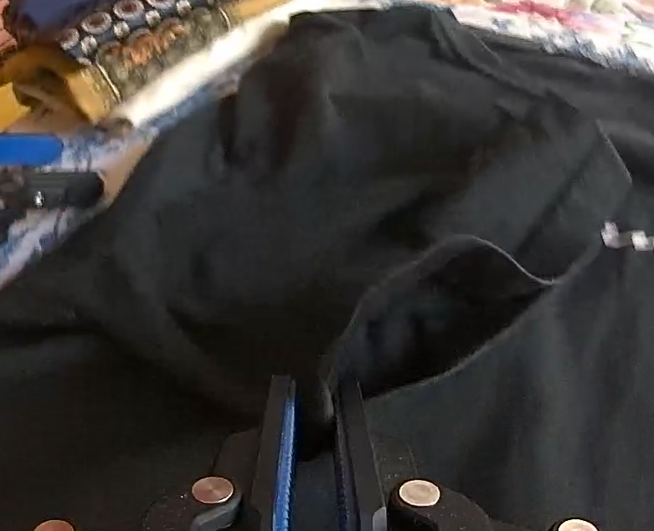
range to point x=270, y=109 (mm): 235
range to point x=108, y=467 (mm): 133
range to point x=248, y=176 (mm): 211
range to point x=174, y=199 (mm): 200
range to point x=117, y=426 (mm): 141
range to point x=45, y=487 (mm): 127
